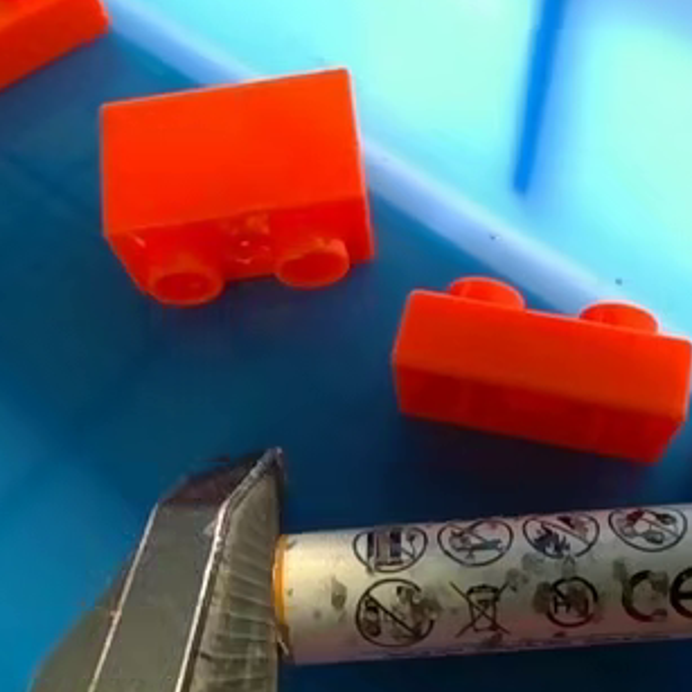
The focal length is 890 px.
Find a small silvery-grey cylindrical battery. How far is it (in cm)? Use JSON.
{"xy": [602, 573], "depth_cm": 8.7}
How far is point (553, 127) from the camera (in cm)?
11.6
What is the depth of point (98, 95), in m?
0.13
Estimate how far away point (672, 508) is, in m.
0.09
